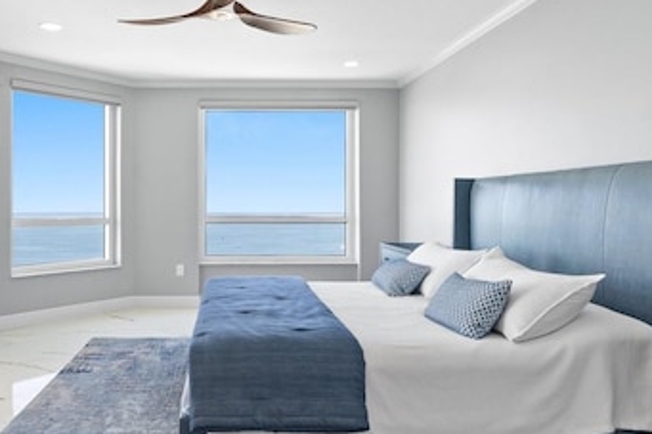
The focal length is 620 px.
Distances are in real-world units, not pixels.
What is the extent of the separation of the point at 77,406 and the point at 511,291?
2.37 m

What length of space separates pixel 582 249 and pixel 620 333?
797 millimetres

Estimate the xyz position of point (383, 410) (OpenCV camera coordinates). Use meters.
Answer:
(0.20, 0.74, 2.46)

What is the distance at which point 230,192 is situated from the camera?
6719 millimetres

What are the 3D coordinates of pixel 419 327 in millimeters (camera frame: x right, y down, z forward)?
(397, 491, 2857)

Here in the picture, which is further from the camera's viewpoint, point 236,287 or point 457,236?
point 457,236

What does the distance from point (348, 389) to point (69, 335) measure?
3.51 m

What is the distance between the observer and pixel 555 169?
3802 mm

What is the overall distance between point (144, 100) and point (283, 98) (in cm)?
150

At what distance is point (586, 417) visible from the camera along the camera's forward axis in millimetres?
2577

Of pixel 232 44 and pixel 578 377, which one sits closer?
pixel 578 377

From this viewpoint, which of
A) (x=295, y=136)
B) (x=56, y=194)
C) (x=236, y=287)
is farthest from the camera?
(x=295, y=136)

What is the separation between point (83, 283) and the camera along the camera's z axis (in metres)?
5.93

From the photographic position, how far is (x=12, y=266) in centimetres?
528

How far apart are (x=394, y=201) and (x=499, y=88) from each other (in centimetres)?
254

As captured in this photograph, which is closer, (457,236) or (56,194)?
(457,236)

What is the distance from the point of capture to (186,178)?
644cm

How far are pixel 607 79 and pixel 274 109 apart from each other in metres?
3.86

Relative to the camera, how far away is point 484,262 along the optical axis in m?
3.60

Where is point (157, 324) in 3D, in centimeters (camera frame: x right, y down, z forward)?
(-159, 101, 562)

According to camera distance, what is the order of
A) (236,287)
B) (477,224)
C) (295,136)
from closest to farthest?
(236,287) → (477,224) → (295,136)

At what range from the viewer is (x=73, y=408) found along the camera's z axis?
3.31 meters

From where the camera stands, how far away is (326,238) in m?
6.92
